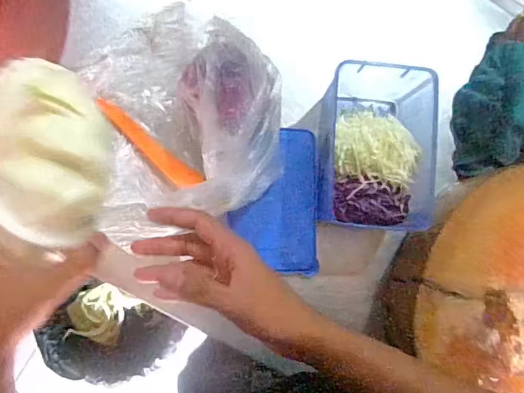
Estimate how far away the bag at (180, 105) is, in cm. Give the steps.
Edges: (163, 6), (163, 235)
Physical span ≈ 27.1 cm
Span in pixels = 235 - 6 = 229 px
Focal length ≈ 470 px
Depth = focal length * physical span / span in pixels = 470 * 27.1 / 229 = 55.6 cm
